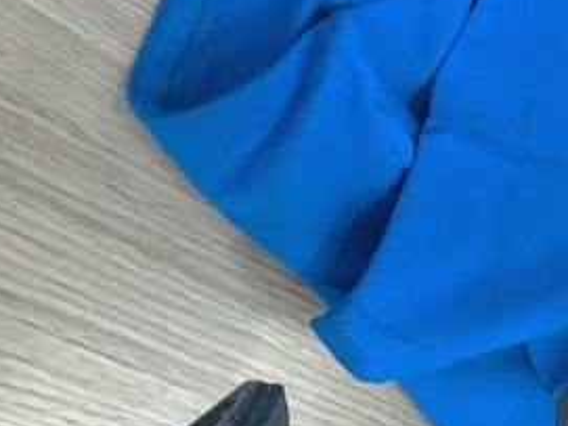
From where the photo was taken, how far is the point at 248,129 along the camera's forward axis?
0.212 metres

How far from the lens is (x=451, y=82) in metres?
0.248

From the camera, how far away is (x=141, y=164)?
0.232m

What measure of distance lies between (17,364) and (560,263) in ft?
0.520

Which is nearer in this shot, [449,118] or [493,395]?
[449,118]

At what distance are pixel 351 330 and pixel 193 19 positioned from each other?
0.090 m

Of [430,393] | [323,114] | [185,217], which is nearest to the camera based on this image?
[323,114]

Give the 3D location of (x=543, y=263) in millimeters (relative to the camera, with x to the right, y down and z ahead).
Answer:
(80, 15, 247)

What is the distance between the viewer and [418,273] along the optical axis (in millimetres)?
224

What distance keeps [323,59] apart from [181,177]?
5.2cm

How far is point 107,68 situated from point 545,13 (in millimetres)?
133

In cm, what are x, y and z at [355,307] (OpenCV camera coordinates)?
(1.9, 2.5, 21.5)

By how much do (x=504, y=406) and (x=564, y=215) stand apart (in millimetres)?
69

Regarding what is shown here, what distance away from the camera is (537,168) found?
0.844 feet

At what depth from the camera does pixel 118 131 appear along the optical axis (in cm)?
22.9

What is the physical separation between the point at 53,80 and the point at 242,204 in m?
0.055

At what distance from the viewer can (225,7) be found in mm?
228

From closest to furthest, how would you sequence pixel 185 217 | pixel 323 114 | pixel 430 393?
1. pixel 323 114
2. pixel 185 217
3. pixel 430 393

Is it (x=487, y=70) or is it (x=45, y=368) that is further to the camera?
(x=487, y=70)

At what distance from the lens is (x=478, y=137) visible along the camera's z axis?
0.812 feet

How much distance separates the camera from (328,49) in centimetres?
21.8

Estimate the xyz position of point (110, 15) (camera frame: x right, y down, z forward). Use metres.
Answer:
(-0.043, -0.049, 0.226)

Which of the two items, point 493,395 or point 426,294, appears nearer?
point 426,294
